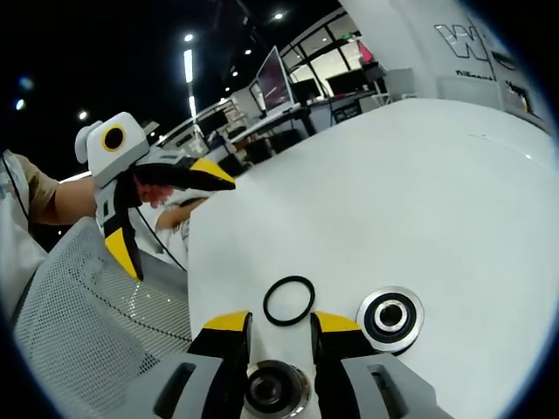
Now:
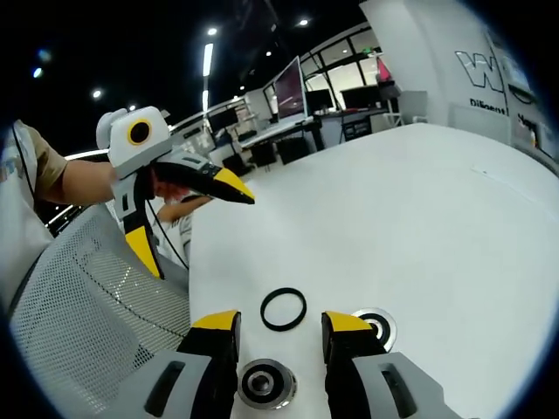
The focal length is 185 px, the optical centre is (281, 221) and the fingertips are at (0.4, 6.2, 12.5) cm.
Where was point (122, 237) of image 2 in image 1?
[104, 243]
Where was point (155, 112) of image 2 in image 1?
[128, 116]
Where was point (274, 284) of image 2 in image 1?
[277, 274]
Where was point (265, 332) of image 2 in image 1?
[270, 328]
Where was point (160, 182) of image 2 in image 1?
[143, 186]
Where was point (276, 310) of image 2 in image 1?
[281, 302]
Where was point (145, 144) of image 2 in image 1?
[121, 149]
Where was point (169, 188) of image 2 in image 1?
[154, 191]
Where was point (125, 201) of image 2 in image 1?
[106, 207]
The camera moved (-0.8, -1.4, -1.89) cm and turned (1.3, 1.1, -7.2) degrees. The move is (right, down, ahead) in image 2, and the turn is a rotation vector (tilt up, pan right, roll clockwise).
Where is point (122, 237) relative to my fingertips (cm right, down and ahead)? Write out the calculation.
Match in image 1: (104, 243)
Lens distortion: too large to triangulate
Depth ~ 19.6 cm
Right of the camera ~ -23.3 cm
Down from the camera ~ 2.4 cm
From the fingertips = (right, down, depth) - fingertips = (-23.3, 2.4, 19.6) - (0.4, 6.2, 12.5) = (-23.7, -3.8, 7.1) cm
Is that point where the fingertips would close? no
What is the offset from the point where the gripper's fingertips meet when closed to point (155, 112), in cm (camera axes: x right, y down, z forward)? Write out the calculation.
Match in image 1: (128, 116)
Lens distortion: too large to triangulate
Depth ~ 13.8 cm
Right of the camera ~ -13.5 cm
Down from the camera ~ -11.7 cm
From the fingertips = (right, down, depth) - fingertips = (-13.5, -11.7, 13.8) - (0.4, 6.2, 12.5) = (-13.9, -17.9, 1.3) cm
Is that point where the fingertips would close? no
